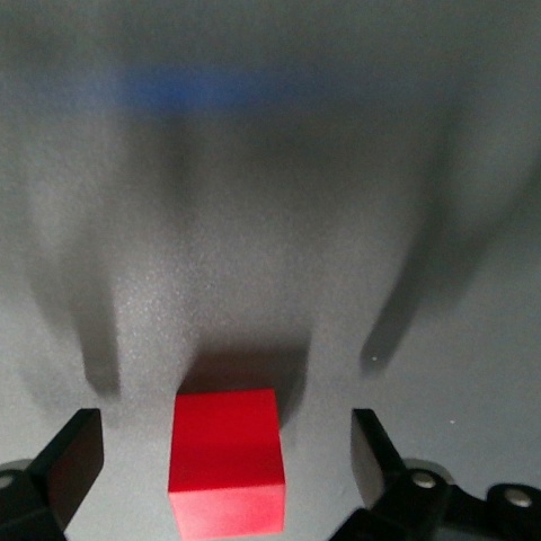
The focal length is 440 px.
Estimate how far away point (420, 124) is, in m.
0.107
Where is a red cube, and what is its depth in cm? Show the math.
Position in the image: (227, 473)
Opposite edges: (169, 468), (282, 460)
Apparent size = √((282 - 169)² + (468 - 460)²) = 113 px
Real size ≈ 3.5 cm
Distance from the camera = focal length · real size / apparent size = 440 · 3.5 / 113 = 13.6 cm
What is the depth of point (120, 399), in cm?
15.8
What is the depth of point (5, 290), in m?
0.129
